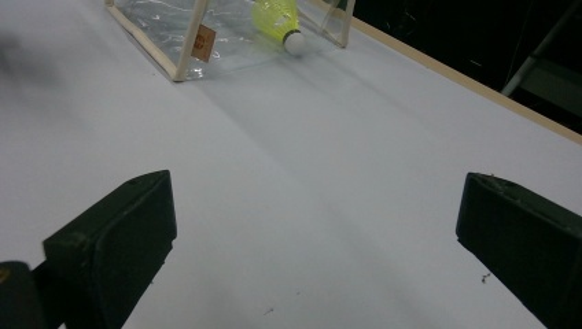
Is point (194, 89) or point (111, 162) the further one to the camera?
point (194, 89)

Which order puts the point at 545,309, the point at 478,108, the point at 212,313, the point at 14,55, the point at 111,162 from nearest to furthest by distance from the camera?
the point at 545,309
the point at 212,313
the point at 111,162
the point at 14,55
the point at 478,108

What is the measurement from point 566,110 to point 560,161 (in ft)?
4.486

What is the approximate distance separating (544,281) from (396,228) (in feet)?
0.489

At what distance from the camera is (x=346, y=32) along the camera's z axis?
0.406 meters

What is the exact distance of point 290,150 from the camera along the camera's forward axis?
253 millimetres

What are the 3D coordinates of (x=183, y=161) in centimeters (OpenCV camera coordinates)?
(-8.1, -0.3, 22.5)

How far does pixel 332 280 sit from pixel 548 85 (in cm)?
162.7

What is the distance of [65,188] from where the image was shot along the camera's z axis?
0.631ft

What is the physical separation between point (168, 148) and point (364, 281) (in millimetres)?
171

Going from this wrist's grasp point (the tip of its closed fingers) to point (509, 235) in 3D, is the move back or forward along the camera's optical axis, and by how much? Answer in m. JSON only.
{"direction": "back", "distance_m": 0.038}

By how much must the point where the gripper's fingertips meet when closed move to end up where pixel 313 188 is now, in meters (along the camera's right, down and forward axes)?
(0.009, 0.010, 0.115)

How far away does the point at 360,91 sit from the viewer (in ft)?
1.120

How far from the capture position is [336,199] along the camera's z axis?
0.734ft

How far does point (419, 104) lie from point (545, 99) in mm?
1419

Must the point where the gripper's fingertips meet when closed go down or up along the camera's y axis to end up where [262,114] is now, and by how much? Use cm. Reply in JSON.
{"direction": "up", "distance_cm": 5.6}

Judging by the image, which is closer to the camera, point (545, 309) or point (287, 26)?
point (545, 309)

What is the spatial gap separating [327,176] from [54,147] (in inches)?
8.01

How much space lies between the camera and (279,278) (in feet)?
0.571

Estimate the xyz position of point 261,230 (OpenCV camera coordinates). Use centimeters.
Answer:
(-1.8, 4.3, 19.4)

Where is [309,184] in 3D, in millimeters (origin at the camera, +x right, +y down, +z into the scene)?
(15, 15, 229)

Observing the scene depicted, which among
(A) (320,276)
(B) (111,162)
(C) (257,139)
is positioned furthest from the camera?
(C) (257,139)

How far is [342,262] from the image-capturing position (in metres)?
0.188

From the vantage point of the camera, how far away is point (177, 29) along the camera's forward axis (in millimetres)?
375

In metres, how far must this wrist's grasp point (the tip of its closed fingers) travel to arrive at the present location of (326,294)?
0.091

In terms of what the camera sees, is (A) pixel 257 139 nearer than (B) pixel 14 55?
Yes

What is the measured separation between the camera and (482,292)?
0.618 feet
